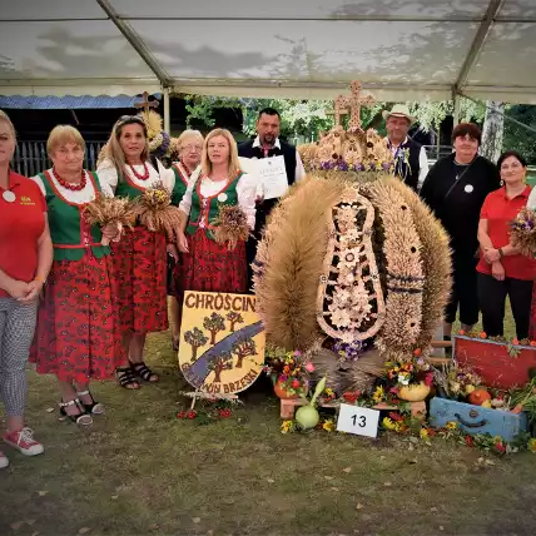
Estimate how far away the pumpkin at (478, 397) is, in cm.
371.1
